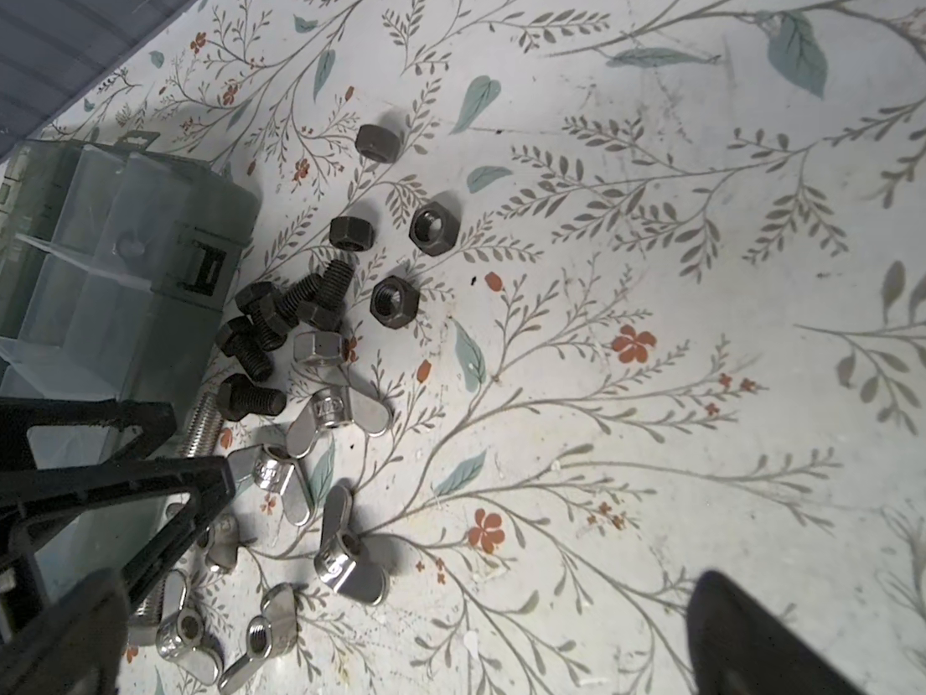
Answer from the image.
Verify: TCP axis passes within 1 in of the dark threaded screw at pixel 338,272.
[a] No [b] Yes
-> a
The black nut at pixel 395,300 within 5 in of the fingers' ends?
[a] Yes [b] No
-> b
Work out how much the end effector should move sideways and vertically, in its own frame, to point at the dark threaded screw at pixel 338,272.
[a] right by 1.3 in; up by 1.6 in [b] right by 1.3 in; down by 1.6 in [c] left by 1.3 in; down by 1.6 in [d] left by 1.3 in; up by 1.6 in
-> c
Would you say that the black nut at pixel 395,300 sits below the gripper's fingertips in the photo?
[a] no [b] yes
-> a
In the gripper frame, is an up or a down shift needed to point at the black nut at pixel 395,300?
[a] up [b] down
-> b
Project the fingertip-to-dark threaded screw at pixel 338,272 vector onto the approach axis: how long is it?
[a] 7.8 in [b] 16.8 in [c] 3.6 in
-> a
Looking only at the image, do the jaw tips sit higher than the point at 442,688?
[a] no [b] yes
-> b
